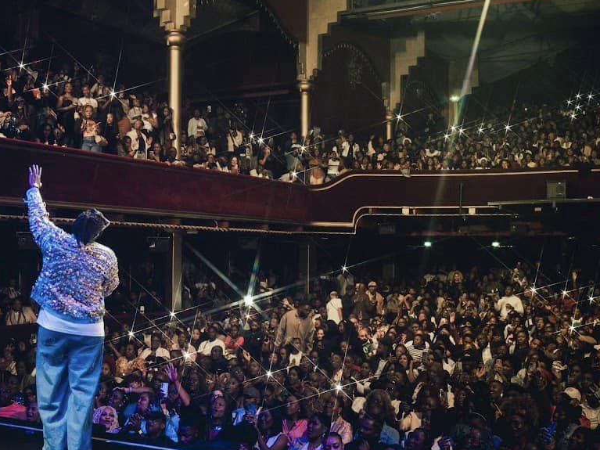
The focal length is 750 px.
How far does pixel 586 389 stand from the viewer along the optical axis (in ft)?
23.4

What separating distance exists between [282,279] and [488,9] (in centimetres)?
890

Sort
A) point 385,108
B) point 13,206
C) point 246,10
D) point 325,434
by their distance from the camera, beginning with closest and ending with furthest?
point 325,434
point 13,206
point 246,10
point 385,108

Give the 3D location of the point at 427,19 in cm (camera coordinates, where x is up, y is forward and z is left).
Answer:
(554, 2028, -342)

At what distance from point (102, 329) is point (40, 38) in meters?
12.3

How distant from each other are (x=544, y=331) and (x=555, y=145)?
25.0 feet

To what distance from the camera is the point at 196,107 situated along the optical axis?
1794cm

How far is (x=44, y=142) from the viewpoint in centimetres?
942

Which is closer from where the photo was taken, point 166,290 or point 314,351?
point 314,351

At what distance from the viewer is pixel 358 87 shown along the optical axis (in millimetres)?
20386

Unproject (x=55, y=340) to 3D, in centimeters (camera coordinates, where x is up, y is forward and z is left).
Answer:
(-54, 348, 115)

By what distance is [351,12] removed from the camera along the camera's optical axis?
58.4ft

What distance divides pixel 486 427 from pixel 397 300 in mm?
7687

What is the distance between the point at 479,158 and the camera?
16448 millimetres

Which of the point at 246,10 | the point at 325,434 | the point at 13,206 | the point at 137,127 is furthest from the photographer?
the point at 246,10

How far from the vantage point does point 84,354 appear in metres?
3.52

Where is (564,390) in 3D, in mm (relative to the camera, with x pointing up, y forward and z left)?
(-1571, 7268, -2513)

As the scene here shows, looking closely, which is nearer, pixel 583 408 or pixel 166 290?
pixel 583 408

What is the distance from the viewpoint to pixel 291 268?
17066 mm

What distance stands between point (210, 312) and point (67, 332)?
10.3 metres

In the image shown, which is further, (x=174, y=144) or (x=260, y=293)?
(x=260, y=293)

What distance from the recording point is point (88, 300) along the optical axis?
355 cm

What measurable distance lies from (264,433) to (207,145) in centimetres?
796
